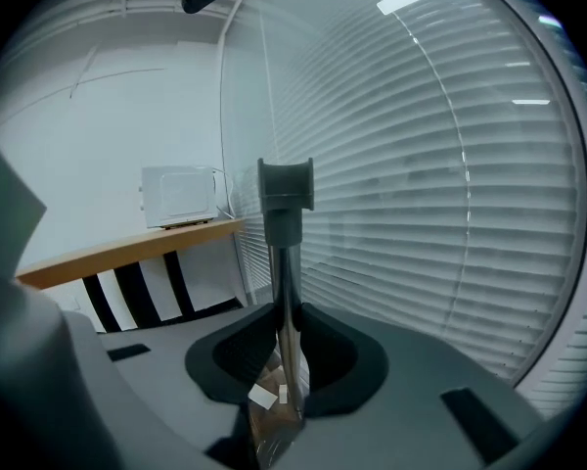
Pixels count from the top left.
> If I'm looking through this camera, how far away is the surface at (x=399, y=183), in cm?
About 16.7 centimeters from the camera.
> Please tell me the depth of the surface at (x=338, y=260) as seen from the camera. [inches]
11.1 inches, roughly.
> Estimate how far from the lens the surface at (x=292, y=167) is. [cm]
It's 7.8 centimeters away.
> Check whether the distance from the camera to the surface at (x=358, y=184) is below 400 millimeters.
yes
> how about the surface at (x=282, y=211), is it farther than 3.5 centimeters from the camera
yes
